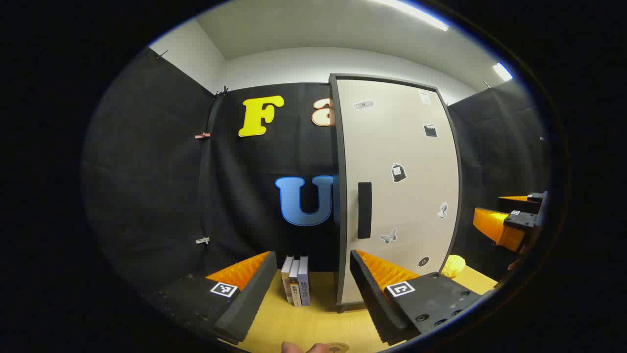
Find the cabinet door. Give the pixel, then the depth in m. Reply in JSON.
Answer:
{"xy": [399, 190], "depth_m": 0.318}

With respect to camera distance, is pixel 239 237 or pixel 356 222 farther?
pixel 239 237

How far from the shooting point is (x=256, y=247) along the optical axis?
76.7cm

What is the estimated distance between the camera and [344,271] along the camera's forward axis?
32.8 centimetres

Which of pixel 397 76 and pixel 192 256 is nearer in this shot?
pixel 192 256

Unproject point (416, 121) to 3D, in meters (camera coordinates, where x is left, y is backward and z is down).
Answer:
(-0.276, -0.324, -0.172)

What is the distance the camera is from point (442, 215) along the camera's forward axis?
30.8cm

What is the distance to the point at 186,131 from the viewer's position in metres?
0.610

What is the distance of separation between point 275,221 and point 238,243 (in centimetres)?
29.2

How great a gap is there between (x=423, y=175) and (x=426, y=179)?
16 mm

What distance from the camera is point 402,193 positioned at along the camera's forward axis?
31.7 centimetres

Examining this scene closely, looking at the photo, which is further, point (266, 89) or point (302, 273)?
point (266, 89)

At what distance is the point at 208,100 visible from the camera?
29.19 inches

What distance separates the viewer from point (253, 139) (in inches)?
31.70

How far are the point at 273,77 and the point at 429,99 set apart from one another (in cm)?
98.1

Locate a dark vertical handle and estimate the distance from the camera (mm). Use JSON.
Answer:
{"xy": [364, 210], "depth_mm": 298}

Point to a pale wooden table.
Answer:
(294, 328)

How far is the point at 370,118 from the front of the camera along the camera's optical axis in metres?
0.334

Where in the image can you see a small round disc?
(338,348)

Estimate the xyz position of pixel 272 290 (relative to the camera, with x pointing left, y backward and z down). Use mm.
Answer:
(194, -547, 605)

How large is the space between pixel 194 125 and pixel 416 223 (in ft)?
3.642
